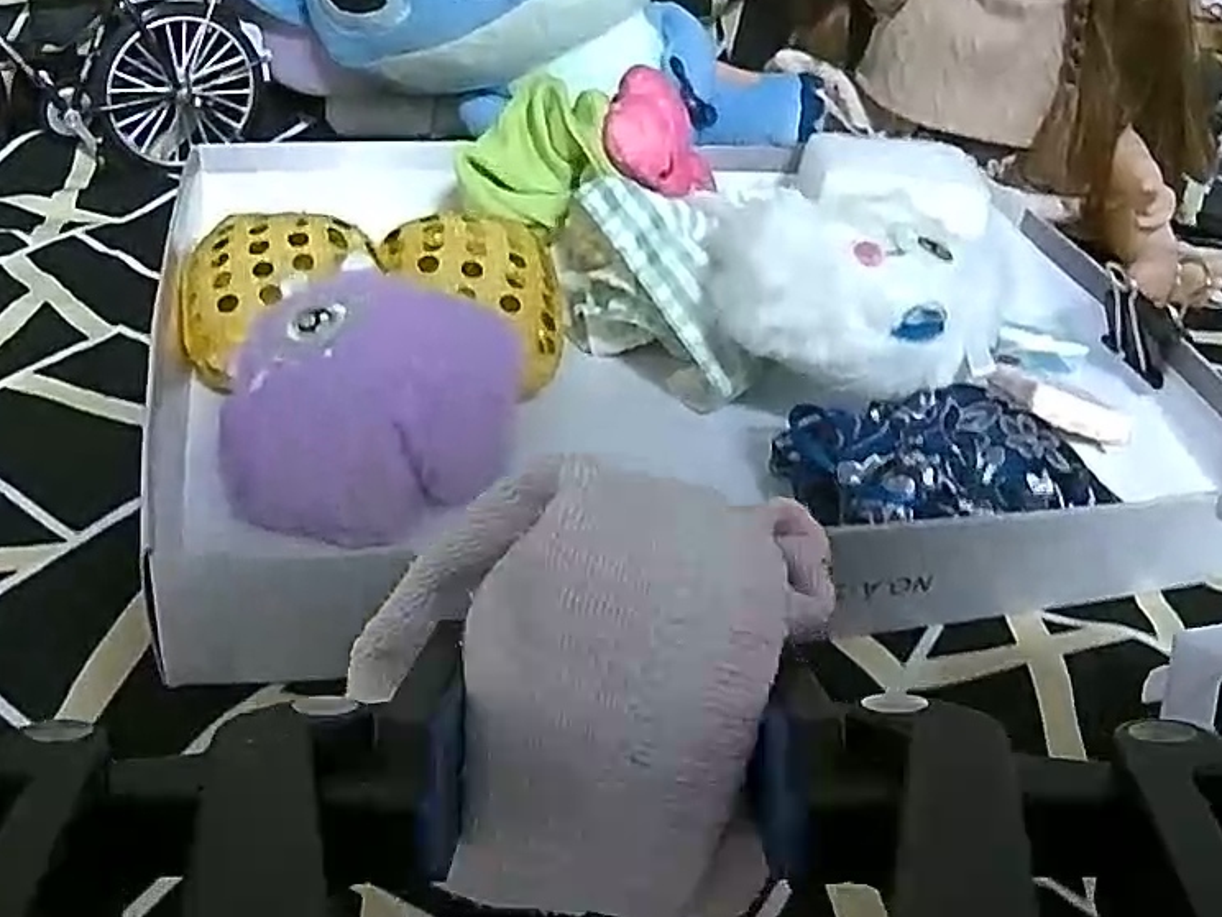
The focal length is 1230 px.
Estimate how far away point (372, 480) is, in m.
0.28
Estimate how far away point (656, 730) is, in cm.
11.4
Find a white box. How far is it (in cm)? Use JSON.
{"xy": [1037, 579], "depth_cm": 28.4}
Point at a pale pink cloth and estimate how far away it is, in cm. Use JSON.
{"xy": [610, 653], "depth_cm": 11.7}
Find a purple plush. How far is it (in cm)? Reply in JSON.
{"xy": [363, 423], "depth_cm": 28.4}
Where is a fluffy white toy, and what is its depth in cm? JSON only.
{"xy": [856, 291], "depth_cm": 30.3}
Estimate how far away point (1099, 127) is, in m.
0.49
